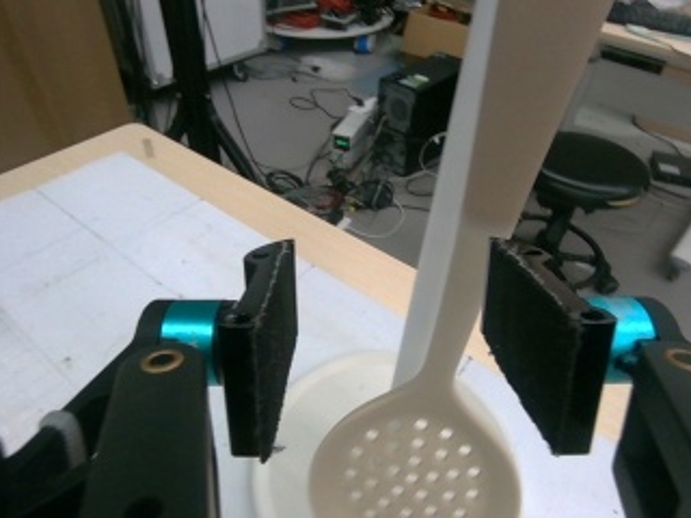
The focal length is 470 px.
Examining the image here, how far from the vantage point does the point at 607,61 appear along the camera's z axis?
171.5cm

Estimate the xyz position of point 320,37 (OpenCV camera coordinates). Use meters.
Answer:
(-0.146, -1.303, 2.749)

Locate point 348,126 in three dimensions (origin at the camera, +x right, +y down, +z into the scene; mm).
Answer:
(13, -538, 1902)

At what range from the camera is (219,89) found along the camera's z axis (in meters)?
2.465

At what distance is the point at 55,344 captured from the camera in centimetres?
45.0

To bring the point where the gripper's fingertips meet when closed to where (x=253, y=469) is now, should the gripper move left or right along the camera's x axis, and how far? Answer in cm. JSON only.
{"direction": "left", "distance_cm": 7.8}

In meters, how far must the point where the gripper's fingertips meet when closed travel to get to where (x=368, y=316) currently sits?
0.378

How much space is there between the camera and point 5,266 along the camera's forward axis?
52.2 centimetres

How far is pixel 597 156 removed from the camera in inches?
44.58

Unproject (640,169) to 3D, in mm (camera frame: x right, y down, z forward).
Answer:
(693, -211, 1100)

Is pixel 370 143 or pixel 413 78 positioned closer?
pixel 413 78

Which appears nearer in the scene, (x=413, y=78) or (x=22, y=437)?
(x=22, y=437)

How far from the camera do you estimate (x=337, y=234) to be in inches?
23.81

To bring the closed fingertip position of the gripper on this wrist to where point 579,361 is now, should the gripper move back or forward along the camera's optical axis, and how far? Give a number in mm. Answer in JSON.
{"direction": "back", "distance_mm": 40}

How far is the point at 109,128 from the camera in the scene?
2.021 metres

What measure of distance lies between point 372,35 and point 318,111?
0.994m

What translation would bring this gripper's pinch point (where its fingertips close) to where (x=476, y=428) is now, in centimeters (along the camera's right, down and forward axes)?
(4.1, 5.7, 6.3)

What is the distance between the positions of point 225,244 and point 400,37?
118.13 inches

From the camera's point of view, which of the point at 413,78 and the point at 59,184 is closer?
the point at 59,184

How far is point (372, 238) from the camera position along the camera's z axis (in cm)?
162.4

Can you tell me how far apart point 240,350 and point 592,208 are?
1.153 m

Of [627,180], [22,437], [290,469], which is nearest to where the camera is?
[290,469]

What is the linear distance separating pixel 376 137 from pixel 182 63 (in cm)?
78.8

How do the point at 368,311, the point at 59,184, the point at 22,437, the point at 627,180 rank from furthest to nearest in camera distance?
the point at 627,180
the point at 59,184
the point at 368,311
the point at 22,437

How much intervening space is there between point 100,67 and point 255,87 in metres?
0.813

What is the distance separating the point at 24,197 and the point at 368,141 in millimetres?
1491

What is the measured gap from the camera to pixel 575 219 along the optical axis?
170.3 cm
